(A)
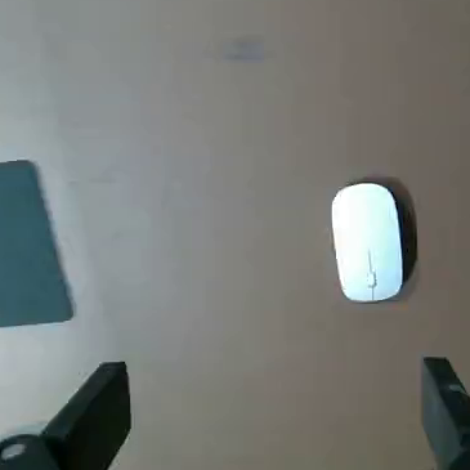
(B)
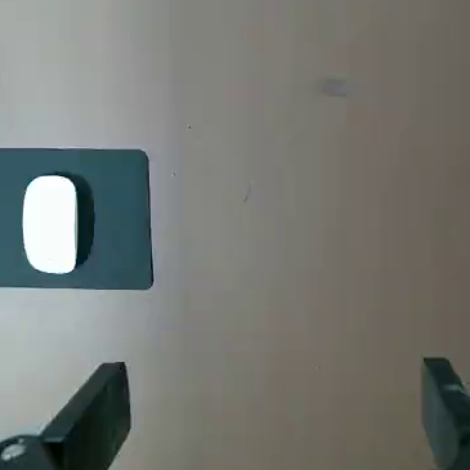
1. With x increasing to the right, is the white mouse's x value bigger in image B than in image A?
No
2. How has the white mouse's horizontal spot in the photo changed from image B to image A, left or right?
Right
